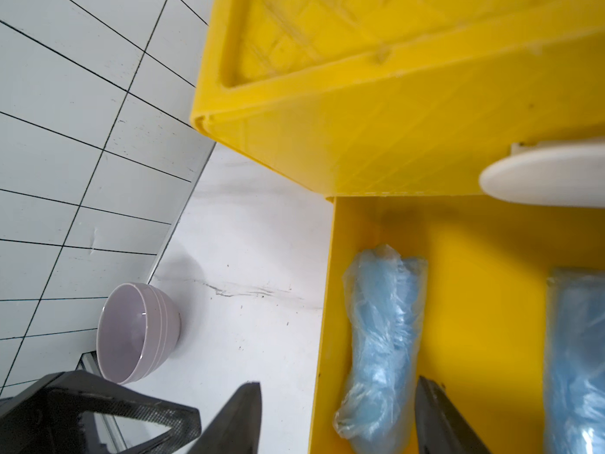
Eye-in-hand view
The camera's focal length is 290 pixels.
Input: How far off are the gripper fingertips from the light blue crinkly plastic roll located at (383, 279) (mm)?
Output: Something like 73 mm.
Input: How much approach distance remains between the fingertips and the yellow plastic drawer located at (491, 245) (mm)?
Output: 89 mm or so.
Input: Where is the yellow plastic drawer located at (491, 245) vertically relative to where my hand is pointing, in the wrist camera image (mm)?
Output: The yellow plastic drawer located at (491, 245) is 4 mm up.
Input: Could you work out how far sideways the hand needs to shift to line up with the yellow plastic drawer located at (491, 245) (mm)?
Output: For the yellow plastic drawer located at (491, 245): 89 mm to the right.
